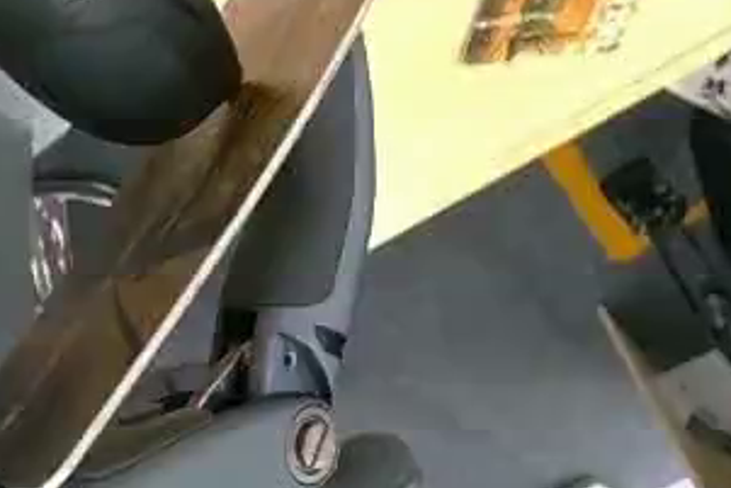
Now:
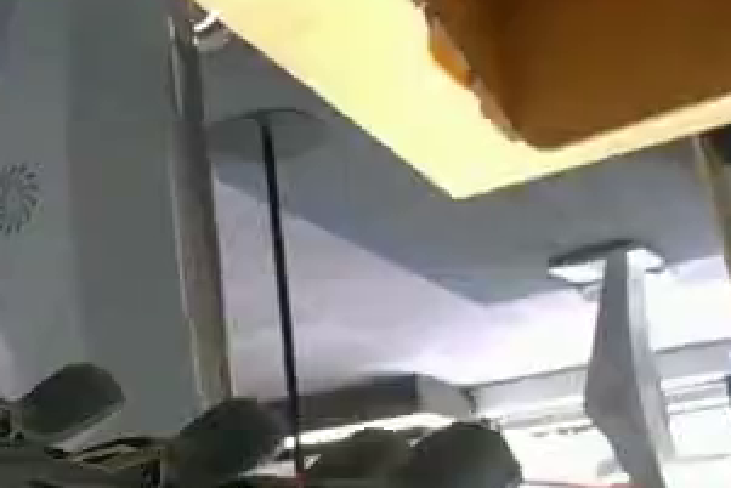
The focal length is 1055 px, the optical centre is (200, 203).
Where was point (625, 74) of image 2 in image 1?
out of view
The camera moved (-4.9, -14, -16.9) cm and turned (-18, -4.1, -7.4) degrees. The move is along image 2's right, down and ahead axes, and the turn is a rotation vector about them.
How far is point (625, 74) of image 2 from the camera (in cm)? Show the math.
Same point in image 1: out of view, so can't triangulate
Depth by eye ≈ 29.1 cm
